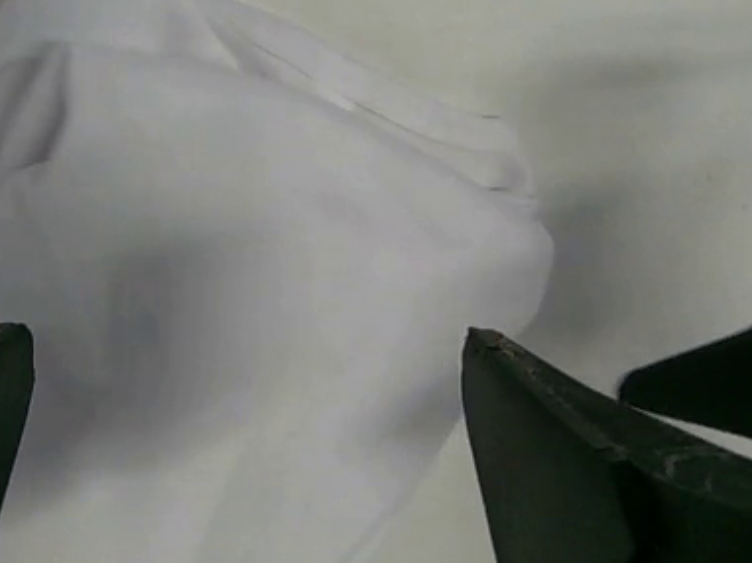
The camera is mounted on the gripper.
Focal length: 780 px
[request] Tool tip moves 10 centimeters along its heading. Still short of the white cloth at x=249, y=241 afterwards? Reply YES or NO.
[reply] NO
